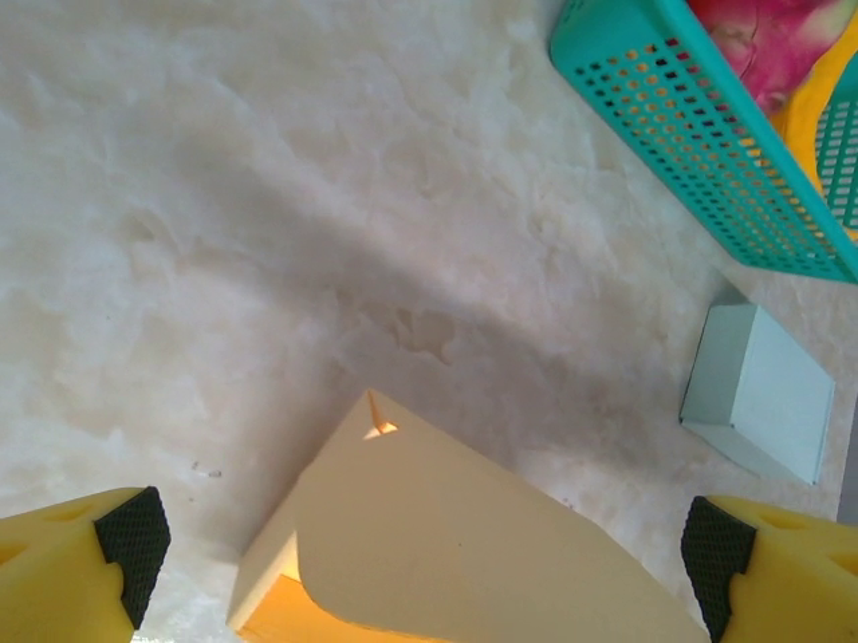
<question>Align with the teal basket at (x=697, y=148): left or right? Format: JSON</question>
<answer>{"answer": "right"}</answer>
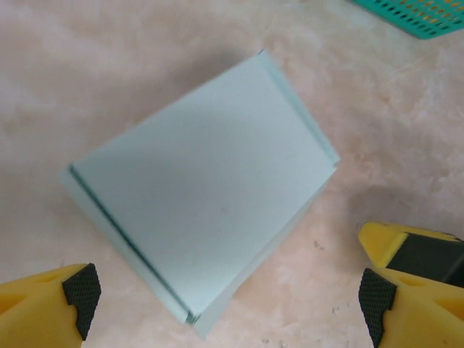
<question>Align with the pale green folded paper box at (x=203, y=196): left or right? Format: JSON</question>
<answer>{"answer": "left"}</answer>
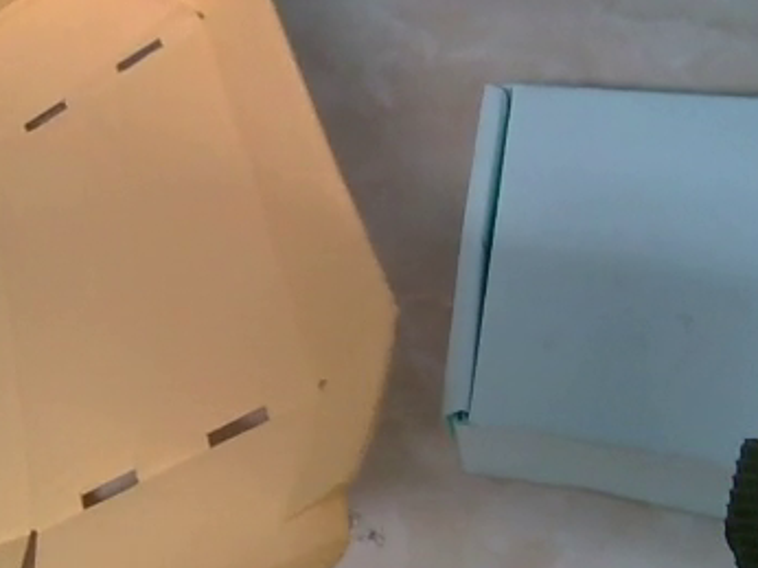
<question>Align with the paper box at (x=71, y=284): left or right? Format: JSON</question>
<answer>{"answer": "left"}</answer>
